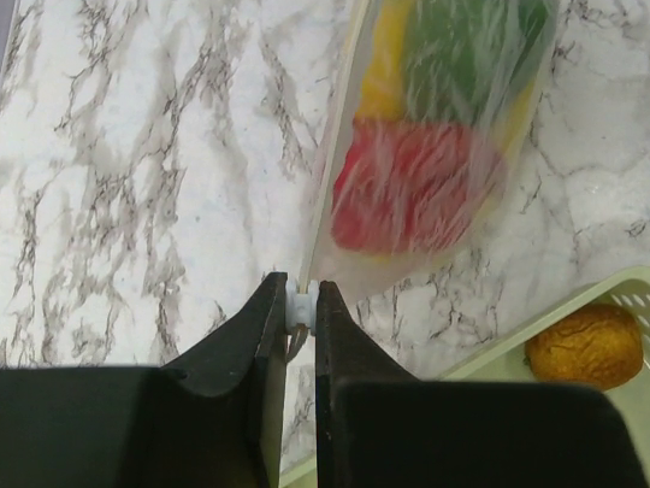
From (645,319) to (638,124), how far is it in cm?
14.0

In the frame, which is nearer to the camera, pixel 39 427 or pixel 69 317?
pixel 39 427

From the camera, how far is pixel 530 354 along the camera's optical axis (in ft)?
0.98

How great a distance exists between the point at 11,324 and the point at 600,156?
0.52m

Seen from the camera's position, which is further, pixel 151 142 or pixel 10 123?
pixel 10 123

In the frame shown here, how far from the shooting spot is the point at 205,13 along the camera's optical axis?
1.367 feet

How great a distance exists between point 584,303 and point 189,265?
0.966 feet

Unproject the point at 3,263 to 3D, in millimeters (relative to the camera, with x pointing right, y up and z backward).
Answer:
(-313, -19, -450)

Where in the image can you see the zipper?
(335, 143)

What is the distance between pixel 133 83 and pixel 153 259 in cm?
16.6

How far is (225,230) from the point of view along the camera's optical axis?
0.40 metres

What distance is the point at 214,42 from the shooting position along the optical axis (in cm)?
41.2

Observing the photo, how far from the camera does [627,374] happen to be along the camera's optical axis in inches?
10.98

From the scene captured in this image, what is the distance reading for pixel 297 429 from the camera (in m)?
0.37

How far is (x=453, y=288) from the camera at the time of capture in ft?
1.14

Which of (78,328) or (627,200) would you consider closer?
(627,200)

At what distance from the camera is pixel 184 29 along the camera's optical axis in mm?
420

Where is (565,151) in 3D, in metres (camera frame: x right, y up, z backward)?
(0.172, 0.066, -0.335)
